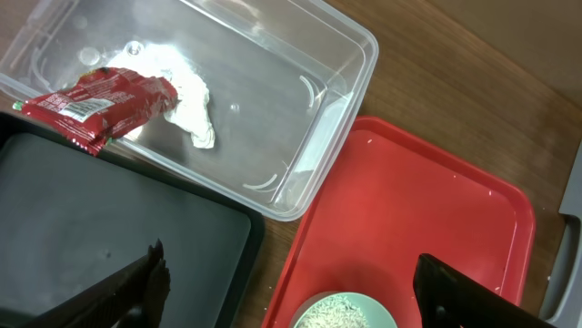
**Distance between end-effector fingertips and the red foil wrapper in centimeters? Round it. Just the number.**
20

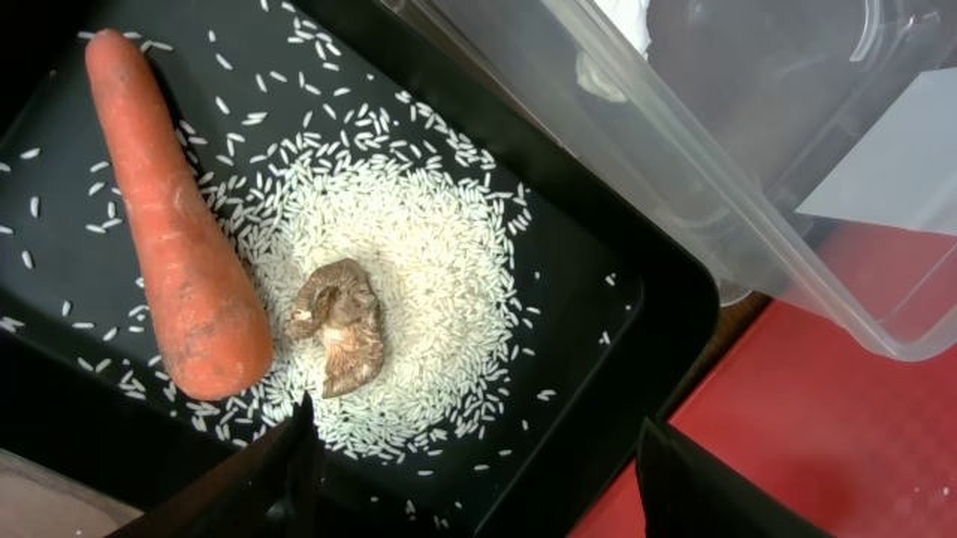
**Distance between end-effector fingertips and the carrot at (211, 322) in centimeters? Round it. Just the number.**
11

